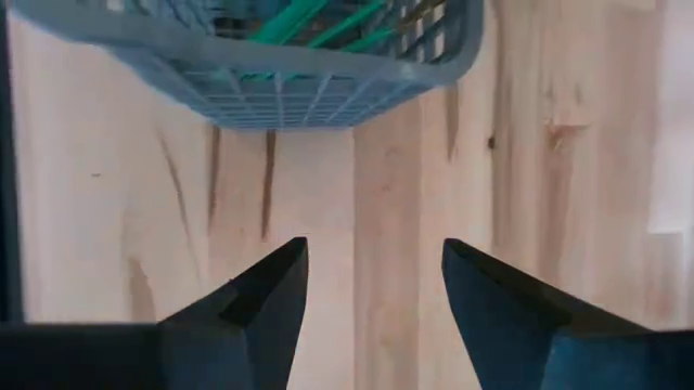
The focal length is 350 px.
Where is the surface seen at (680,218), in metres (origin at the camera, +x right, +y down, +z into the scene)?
(0.253, 0.019, 0.263)

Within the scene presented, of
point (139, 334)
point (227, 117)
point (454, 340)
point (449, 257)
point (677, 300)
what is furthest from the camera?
point (677, 300)

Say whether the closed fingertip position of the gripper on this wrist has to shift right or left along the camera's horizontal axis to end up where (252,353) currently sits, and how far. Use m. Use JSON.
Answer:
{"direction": "left", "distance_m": 0.026}

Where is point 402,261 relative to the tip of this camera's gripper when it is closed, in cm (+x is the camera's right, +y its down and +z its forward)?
(2.7, 2.6, 11.8)

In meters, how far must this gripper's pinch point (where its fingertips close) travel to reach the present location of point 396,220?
0.118

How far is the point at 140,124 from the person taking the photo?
0.198 metres

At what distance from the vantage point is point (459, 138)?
0.230 metres

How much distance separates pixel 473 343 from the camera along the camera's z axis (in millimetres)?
87

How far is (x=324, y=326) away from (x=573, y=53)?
0.815ft

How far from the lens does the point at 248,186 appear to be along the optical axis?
209mm

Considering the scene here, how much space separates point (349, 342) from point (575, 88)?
0.758ft

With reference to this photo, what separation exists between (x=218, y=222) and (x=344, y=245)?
7.7 cm

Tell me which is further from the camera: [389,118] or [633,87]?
[633,87]

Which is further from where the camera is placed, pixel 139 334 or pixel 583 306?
pixel 583 306

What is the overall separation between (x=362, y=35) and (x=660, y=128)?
231mm

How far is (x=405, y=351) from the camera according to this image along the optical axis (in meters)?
0.231

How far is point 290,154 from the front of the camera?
0.696ft

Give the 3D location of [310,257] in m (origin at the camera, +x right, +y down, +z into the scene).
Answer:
(-0.021, 0.040, 0.217)

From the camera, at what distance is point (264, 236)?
0.212 m

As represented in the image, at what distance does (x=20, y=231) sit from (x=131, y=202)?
59mm

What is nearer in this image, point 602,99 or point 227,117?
point 227,117

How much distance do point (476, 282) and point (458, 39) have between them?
0.062 m

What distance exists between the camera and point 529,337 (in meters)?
0.065

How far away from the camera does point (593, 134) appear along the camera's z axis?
24.7cm

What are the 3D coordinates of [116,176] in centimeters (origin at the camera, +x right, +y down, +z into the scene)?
(-12.9, -0.9, 19.8)

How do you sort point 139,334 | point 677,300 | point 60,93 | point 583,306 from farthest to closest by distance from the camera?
point 677,300 > point 60,93 > point 583,306 > point 139,334

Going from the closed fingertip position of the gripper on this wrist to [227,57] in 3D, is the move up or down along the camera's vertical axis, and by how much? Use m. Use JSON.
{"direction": "up", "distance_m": 0.045}
